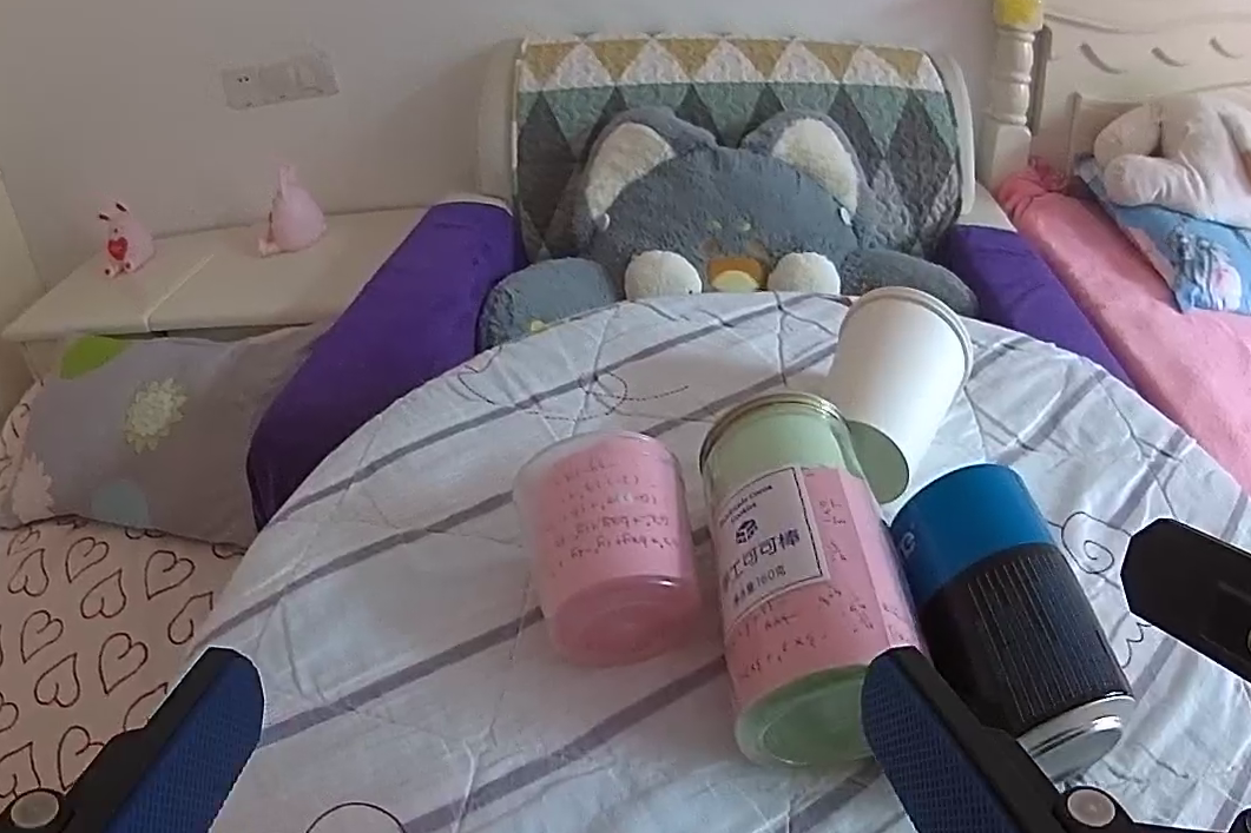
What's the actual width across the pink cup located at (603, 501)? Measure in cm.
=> 5.8 cm
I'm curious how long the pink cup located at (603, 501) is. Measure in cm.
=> 8.7 cm
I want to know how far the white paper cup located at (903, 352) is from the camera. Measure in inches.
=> 12.3 in
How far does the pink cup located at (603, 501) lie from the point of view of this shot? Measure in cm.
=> 25.9 cm
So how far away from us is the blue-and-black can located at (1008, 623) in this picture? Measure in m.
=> 0.195 m
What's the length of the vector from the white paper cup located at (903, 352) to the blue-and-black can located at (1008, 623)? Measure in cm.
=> 15.6 cm
